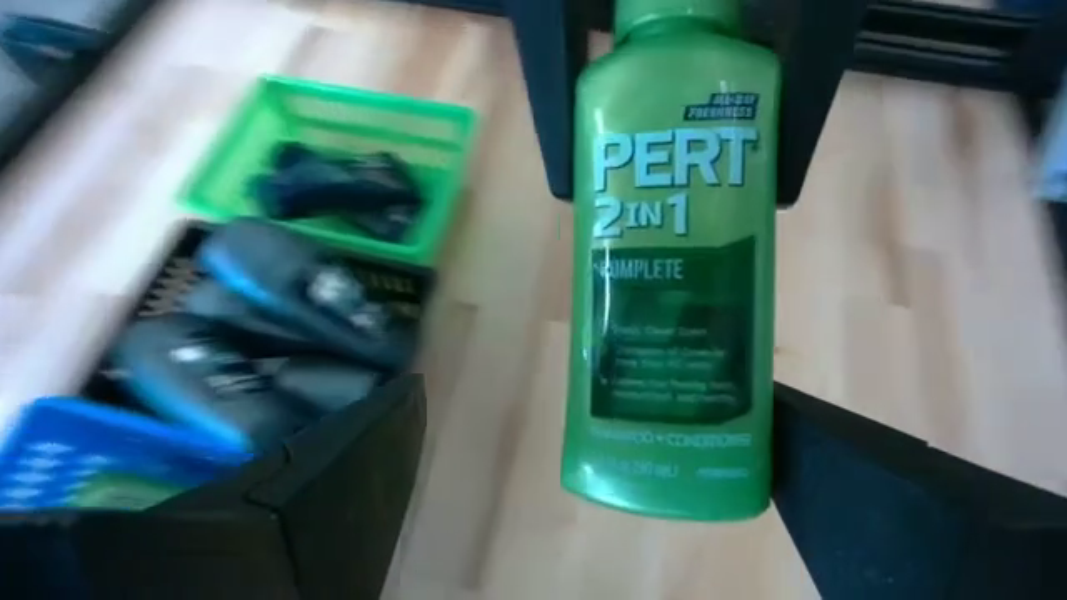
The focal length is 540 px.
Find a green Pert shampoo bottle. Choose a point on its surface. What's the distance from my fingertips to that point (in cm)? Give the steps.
Where the fingertips would meet: at (588, 399), depth ≈ 11.0 cm
Green Pert shampoo bottle: at (676, 119), depth ≈ 8.5 cm
Ahead = object depth - fingertip depth = 8.5 - 11.0 = -2.5 cm
Right of the fingertips ≈ 1.2 cm
Down from the fingertips ≈ -4.8 cm
Total distance = √(ahead² + right² + down²) = √((-2.5)² + 1.2² + (-4.8)²) = 5.5 cm
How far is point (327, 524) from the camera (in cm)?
6.8
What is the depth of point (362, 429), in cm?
7.9
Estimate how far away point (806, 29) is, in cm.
8.5
